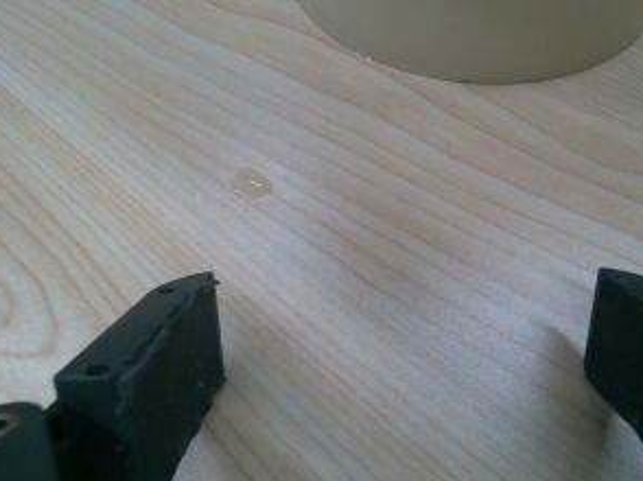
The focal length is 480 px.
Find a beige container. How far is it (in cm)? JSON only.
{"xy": [466, 40], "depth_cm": 13.3}
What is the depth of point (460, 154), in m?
0.130
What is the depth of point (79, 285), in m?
0.111
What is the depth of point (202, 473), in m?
0.092
